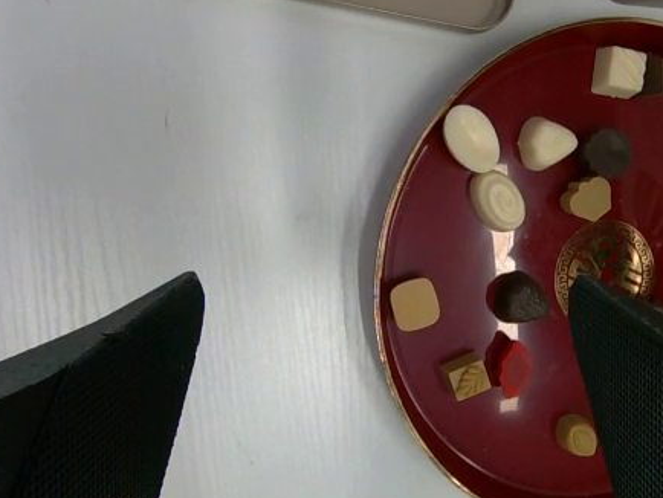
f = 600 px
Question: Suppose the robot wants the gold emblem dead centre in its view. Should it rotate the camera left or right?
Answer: Right.

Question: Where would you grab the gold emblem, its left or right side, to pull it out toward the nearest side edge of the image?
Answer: Right.

